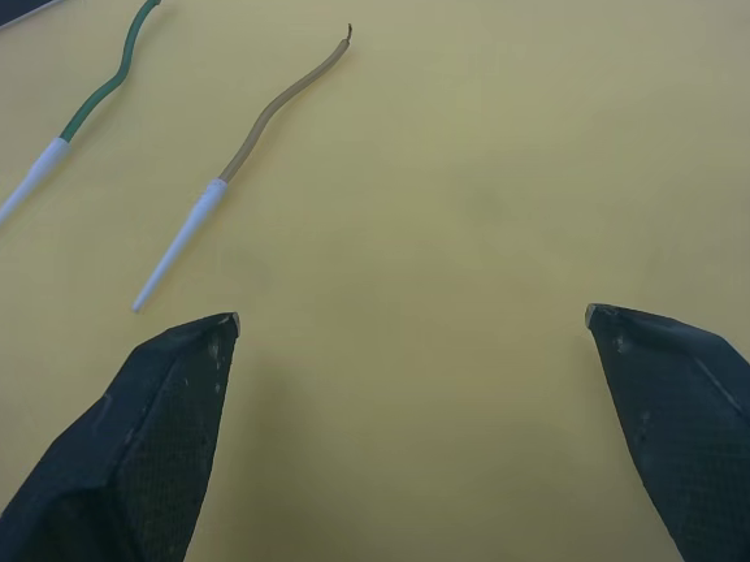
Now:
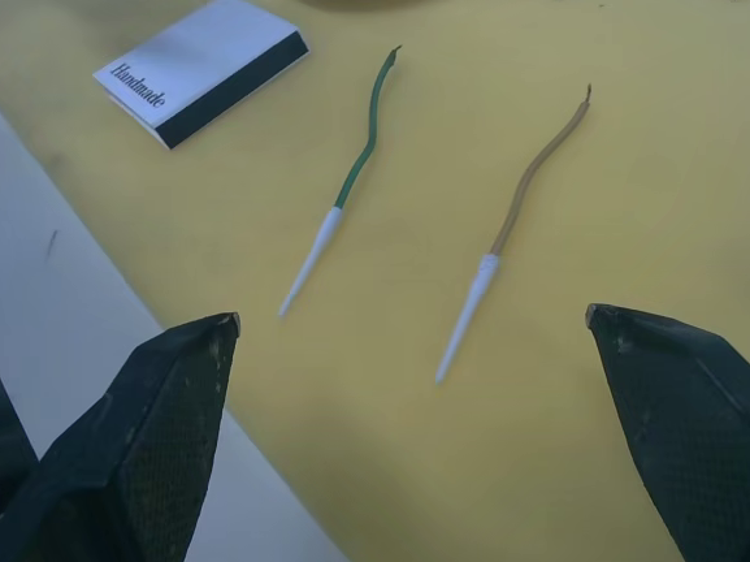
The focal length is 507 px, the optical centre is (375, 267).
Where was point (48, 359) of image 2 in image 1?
out of view
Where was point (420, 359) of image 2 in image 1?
[121, 289]
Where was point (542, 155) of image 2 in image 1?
[292, 88]
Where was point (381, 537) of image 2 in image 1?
hidden
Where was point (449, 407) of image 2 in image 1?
[141, 336]
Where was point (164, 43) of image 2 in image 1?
out of view
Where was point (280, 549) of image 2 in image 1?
out of view
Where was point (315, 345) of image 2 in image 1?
[3, 282]
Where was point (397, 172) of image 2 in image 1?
[139, 105]
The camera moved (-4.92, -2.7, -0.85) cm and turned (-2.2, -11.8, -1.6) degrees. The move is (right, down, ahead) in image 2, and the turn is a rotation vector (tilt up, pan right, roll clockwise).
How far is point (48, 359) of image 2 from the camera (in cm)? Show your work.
In image 1: out of view, so can't triangulate
Depth ≈ 17.9 cm
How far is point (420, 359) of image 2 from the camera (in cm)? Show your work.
In image 1: (121, 289)
Lens distortion: small
Without the rotation = (121, 289) rotated by (2.2, 11.8, 1.6) degrees = (241, 263)
Disparity in x = 241 - 420 = -179 px
Pixels from centre = 241 - 375 = -134 px
Depth = (focal length × move right - pixels from centre × move ahead) / disparity = (507 × (-4.92) - (-134) × (-0.85)) / (-179) = (-2494.44 - 113.9) / (-179) = -2608.34 / (-179) = 14.6 cm
